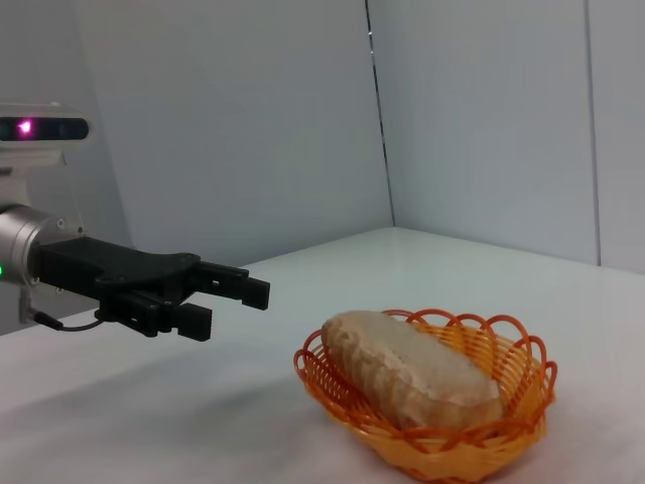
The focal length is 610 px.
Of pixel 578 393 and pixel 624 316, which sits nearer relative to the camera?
pixel 578 393

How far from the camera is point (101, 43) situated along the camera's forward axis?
2.582ft

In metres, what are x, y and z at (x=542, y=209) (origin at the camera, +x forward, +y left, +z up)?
(0.681, -0.237, 0.038)

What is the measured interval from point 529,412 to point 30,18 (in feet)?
2.421

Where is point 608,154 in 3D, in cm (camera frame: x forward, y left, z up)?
(58.6, -26.5, 8.4)

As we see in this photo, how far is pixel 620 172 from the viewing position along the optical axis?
0.579 meters

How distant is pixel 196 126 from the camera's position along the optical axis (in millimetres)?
844

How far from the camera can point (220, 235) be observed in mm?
881

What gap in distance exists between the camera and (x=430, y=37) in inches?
31.41

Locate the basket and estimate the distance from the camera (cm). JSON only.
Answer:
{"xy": [429, 440], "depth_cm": 31.2}

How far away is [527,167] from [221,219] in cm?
42.5

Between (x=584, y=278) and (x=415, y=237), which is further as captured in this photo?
(x=415, y=237)

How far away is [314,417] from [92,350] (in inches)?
12.56

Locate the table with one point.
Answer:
(229, 306)

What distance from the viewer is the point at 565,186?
2.112 feet

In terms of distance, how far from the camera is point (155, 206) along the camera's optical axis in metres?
0.850

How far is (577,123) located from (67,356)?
56.8cm

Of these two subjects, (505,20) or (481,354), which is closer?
(481,354)

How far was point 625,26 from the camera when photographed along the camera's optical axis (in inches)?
21.18
